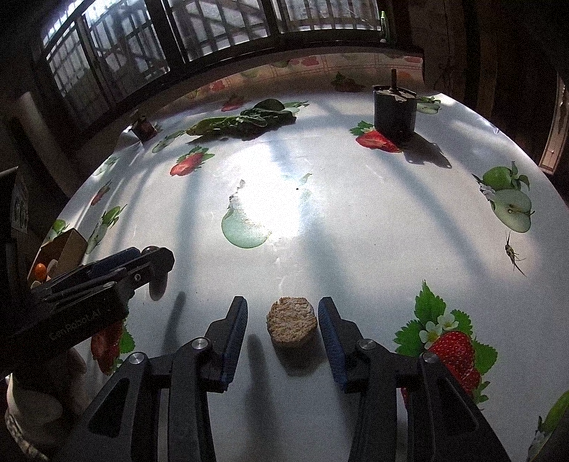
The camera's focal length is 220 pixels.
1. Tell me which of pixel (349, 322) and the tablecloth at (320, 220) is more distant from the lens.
The tablecloth at (320, 220).
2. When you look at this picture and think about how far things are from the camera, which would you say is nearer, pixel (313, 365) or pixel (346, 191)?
Pixel (313, 365).
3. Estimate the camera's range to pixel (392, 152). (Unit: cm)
Approximately 20.3 centimeters.
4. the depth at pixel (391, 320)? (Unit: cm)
Approximately 11.0 centimeters.
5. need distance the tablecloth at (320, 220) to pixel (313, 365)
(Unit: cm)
Approximately 10.4 centimeters.
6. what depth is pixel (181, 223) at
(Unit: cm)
Approximately 20.0 centimeters.
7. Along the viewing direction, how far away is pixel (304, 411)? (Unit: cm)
Approximately 9.1 centimeters.
